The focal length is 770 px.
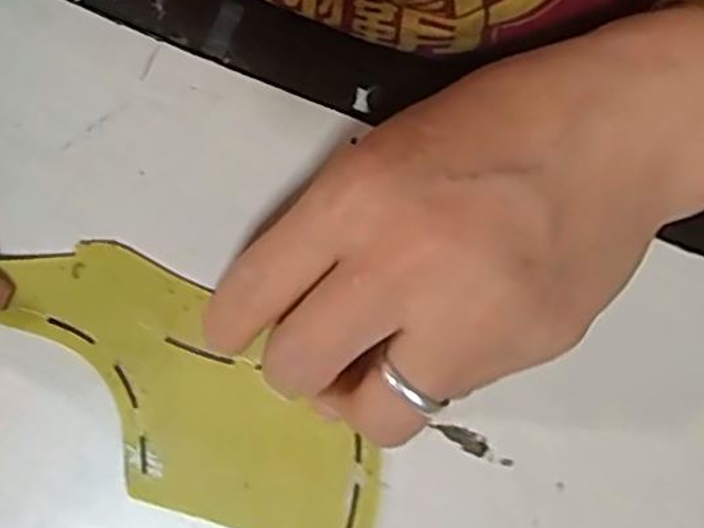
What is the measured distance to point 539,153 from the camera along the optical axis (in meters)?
0.20

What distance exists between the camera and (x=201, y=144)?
10.39 inches

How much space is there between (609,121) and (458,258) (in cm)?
5.5

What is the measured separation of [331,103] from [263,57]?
0.101ft

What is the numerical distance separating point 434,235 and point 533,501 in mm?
113

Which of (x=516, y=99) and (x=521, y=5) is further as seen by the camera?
(x=521, y=5)

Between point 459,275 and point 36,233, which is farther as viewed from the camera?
point 36,233

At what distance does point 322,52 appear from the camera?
28.2 centimetres

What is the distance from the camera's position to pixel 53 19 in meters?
0.26

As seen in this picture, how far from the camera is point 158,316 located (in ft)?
0.83

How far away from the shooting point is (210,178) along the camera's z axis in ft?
0.86

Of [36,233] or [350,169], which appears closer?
[350,169]

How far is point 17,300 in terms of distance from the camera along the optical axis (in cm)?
24.4

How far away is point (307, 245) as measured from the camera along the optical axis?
8.08 inches

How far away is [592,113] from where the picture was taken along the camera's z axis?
0.675 feet

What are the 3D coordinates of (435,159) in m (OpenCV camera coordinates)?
(0.020, -0.027, 0.201)

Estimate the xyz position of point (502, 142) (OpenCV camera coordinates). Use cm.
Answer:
(3.7, -3.2, 20.3)

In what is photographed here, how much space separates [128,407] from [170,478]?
0.084 ft

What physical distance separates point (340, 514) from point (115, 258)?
0.11m

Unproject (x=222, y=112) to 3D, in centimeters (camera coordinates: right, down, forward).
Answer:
(-4.6, -5.4, 26.6)

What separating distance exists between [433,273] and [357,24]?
0.12m
